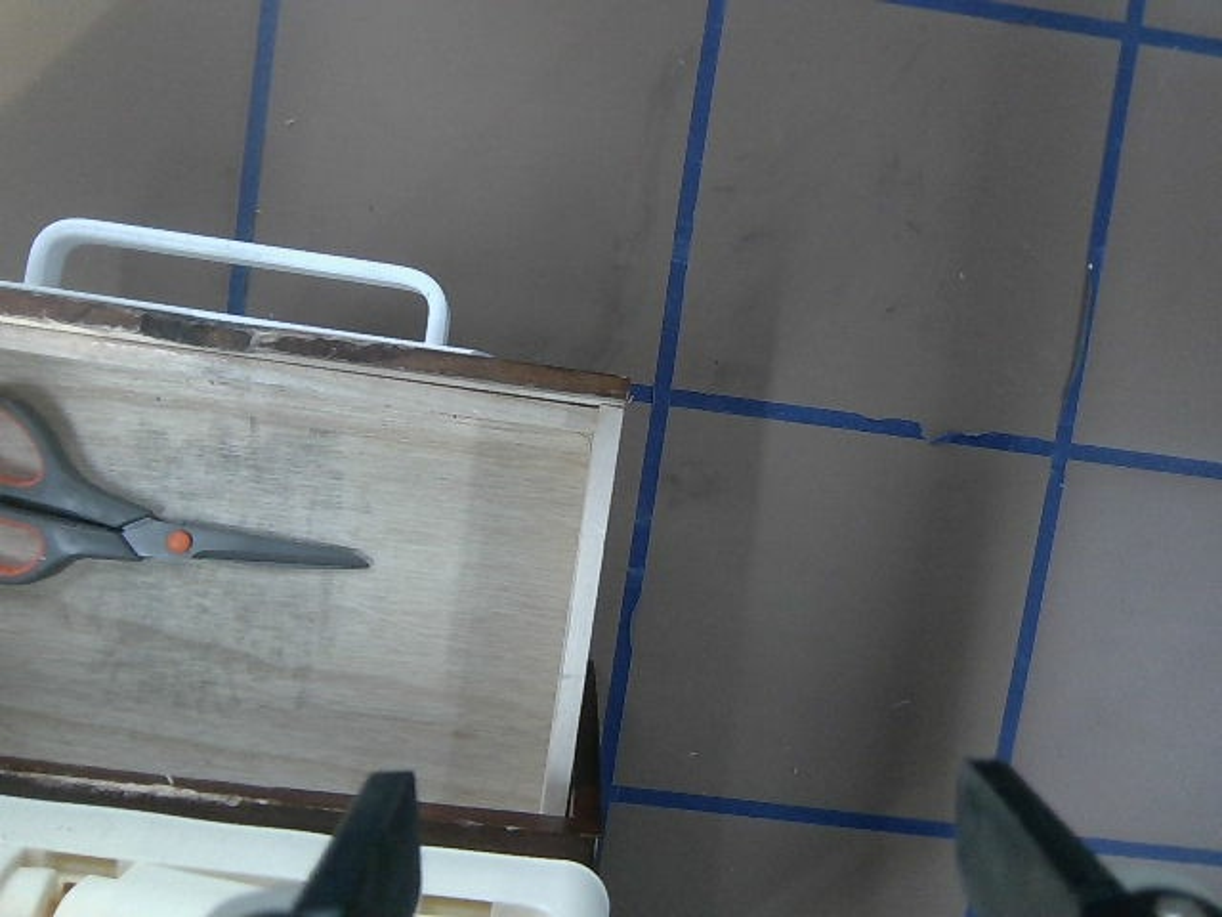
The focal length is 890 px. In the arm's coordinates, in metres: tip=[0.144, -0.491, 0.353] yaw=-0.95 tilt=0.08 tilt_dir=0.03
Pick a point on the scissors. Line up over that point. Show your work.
Scissors: at (62, 520)
Where the gripper would land: (613, 541)
Error right in the image ≈ -0.239 m
Error up in the image ≈ 0.031 m
Image right, in the arm's axes = (cos(yaw), sin(yaw)) = (cos(-0.95), sin(-0.95)) = (0.582, -0.813)
Image up, in the arm's axes = (-sin(yaw), cos(yaw)) = (0.813, 0.582)
Move = error right × image right + error up × image up = -0.239 × (0.582, -0.813) + 0.031 × (0.813, 0.582) = (-0.114, 0.212) m
Target = tip + move = (0.144, -0.491) + (-0.114, 0.212) = (0.030, -0.279) m
Length of the move = √((-0.114)² + 0.212²) = 0.241 m
Lined up already (within 0.02 m)? 0.241 ≥ 0.02, so no
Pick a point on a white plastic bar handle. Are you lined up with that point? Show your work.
White plastic bar handle: at (62, 237)
Where the gripper would land: (613, 541)
Error right in the image ≈ -0.220 m
Error up in the image ≈ 0.144 m
Image right, in the arm's axes = (cos(yaw), sin(yaw)) = (cos(-0.95), sin(-0.95)) = (0.582, -0.813)
Image up, in the arm's axes = (-sin(yaw), cos(yaw)) = (0.813, 0.582)
Move = error right × image right + error up × image up = -0.220 × (0.582, -0.813) + 0.144 × (0.813, 0.582) = (-0.011, 0.263) m
Target = tip + move = (0.144, -0.491) + (-0.011, 0.263) = (0.133, -0.228) m
Length of the move = √((-0.011)² + 0.263²) = 0.263 m
Lined up (within 0.02 m)? 0.263 ≥ 0.02, so no
